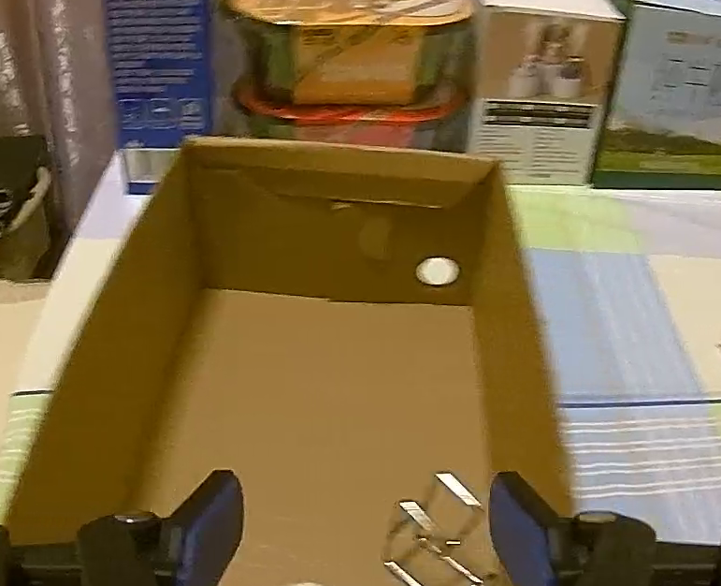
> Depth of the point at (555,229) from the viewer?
Its depth is about 0.613 m.
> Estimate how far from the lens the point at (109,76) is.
0.544 m.
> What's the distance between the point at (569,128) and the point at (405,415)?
Straight line: 0.349 m.
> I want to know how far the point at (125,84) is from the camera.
0.550 m.
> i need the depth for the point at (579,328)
The point at (579,328) sits about 0.515 m away.
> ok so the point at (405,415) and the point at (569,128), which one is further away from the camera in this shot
The point at (569,128) is farther.
